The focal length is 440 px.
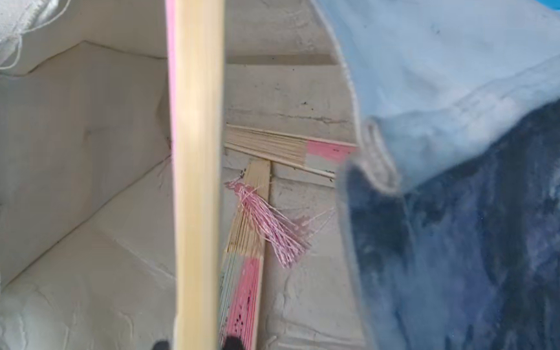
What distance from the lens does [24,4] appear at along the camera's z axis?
17.7 cm

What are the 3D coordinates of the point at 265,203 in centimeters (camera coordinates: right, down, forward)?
(-1.5, 2.1, 38.3)

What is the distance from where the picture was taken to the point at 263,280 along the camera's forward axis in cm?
34.2

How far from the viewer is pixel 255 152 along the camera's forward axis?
0.413 meters

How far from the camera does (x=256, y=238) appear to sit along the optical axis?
14.31 inches

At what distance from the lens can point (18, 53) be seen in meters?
0.190

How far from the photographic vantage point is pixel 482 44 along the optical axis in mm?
117

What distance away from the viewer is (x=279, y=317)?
1.064 ft

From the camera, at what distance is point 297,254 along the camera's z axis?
355 mm

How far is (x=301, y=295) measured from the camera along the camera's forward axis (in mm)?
334

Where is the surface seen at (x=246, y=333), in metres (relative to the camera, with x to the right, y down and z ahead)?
(-0.026, 0.099, 0.314)
